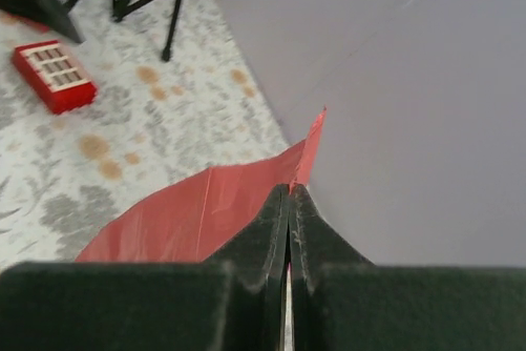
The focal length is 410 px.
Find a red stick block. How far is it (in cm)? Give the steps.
Pixel: (46, 64)
Edges: (30, 44), (80, 106)
Size in pixels = sqrt((80 - 30)^2 + (106 - 44)^2) = 80 px
Real size: about 10.4 cm
Distance from the camera = focal length * real size / size in pixels = 410 * 10.4 / 80 = 53.3 cm
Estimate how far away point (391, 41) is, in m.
0.68
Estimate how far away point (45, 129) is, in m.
0.54
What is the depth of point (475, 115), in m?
0.60
